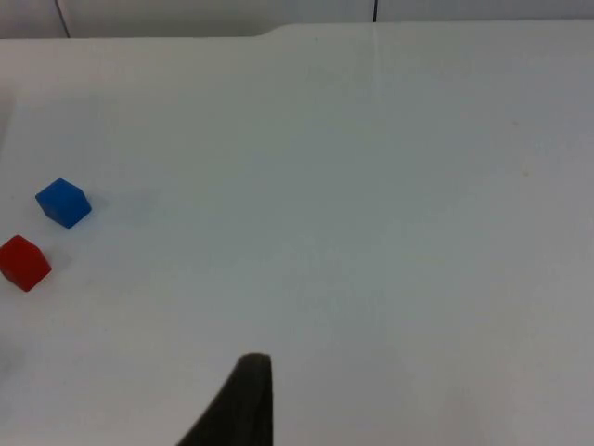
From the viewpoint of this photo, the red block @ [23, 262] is 46.2 cm away.
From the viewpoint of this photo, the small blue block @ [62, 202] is 50.0 cm away.
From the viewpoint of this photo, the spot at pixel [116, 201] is 53.7 cm away.
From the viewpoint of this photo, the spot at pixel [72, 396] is 41.2 cm away.
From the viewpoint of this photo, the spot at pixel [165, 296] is 46.5 cm away.
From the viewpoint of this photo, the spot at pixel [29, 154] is 58.0 cm away.
